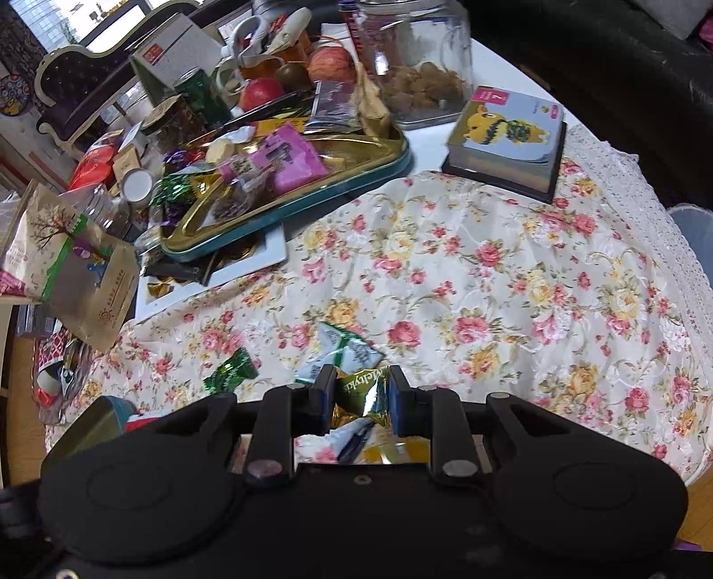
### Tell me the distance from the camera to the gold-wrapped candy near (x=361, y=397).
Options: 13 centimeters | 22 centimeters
13 centimeters

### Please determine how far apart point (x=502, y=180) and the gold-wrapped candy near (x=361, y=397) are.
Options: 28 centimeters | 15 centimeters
28 centimeters

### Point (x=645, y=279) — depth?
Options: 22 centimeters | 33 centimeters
22 centimeters

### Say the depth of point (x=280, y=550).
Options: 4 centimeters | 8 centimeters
4 centimeters

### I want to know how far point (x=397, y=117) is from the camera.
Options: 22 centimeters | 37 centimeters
37 centimeters

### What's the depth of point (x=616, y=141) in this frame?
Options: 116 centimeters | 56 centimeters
56 centimeters

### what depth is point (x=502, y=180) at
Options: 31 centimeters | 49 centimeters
31 centimeters

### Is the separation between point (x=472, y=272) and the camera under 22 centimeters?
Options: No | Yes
No

